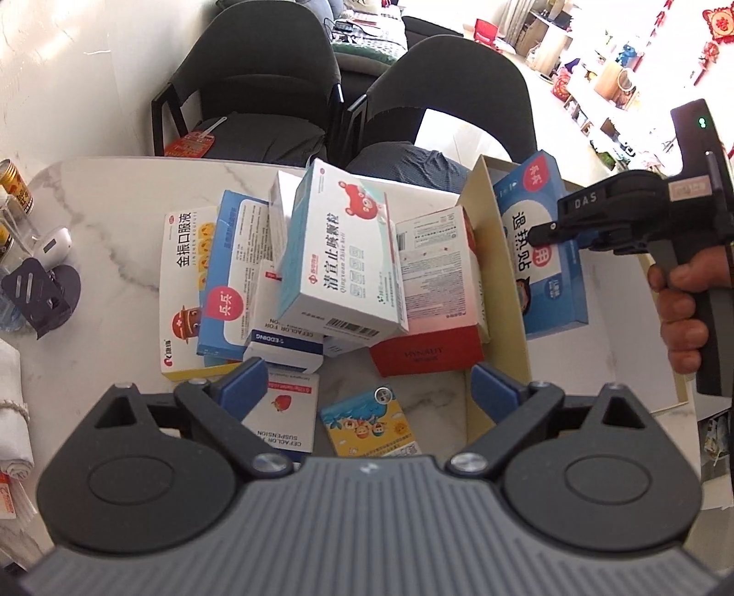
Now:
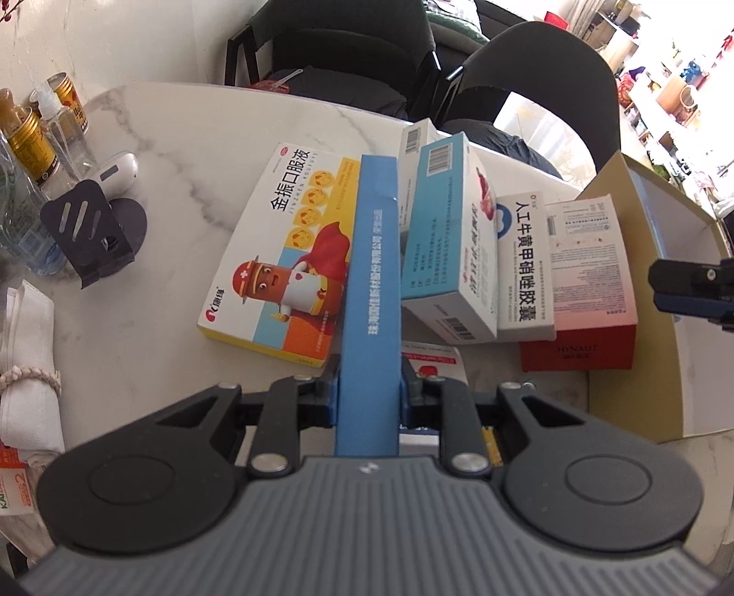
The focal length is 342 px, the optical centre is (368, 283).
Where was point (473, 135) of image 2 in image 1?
[386, 158]
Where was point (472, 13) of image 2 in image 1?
[398, 33]
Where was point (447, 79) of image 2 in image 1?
[349, 110]
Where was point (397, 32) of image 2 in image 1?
[308, 69]
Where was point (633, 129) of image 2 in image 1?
[574, 121]
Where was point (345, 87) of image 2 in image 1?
[266, 129]
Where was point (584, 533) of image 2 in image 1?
on the gripper
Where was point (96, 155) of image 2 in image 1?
[39, 230]
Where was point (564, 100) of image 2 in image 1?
[477, 108]
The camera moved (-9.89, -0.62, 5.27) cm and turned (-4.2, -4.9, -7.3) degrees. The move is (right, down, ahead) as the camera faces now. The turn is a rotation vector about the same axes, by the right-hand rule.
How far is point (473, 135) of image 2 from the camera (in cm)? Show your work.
Match in image 1: (386, 158)
Lens distortion: too large to triangulate
Depth ≈ 86.2 cm
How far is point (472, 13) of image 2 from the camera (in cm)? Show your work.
Match in image 1: (398, 33)
Lens distortion: too large to triangulate
Depth ≈ 163.3 cm
